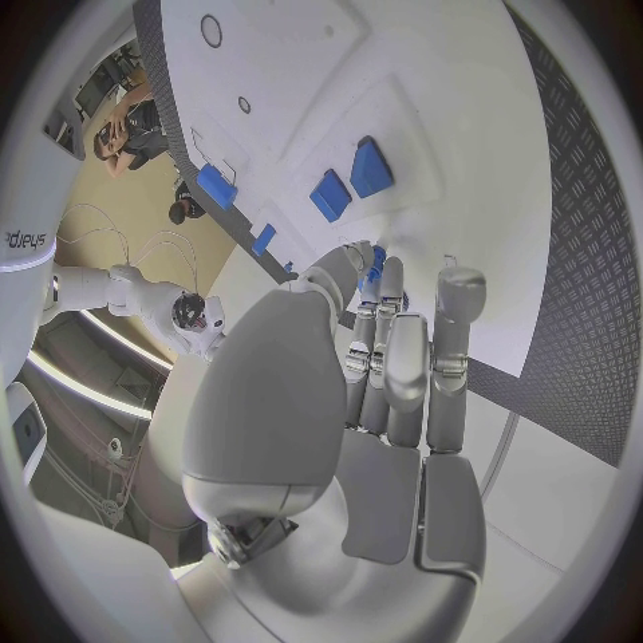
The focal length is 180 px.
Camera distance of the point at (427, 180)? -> Around 7.0 cm
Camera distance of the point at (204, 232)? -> Around 173.1 cm
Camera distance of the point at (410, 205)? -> Around 8.6 cm
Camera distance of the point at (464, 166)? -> Around 5.5 cm
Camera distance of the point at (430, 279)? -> Around 12.7 cm
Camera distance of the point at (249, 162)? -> Around 15.3 cm
